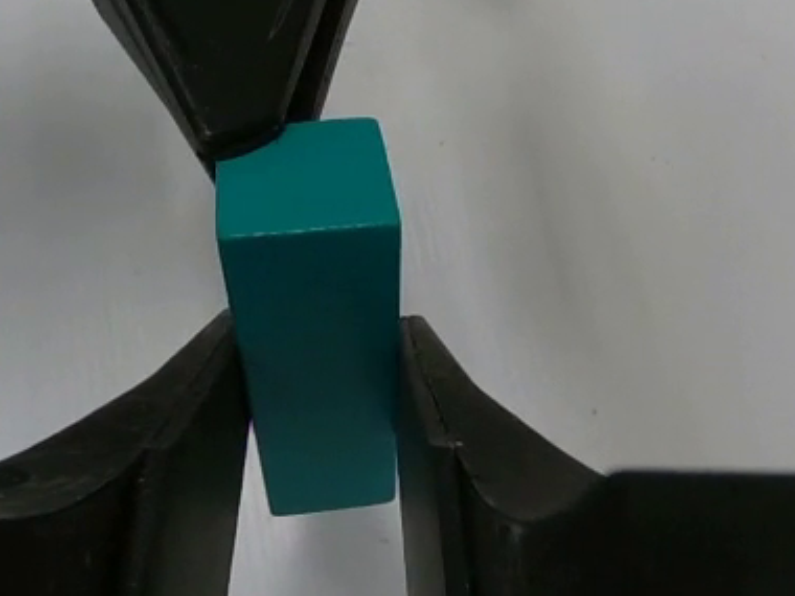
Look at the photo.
Query: Does the teal arch block measure less than 4.9 centimeters from side to side? Write 1 for yes and 0 for no.
Result: 1
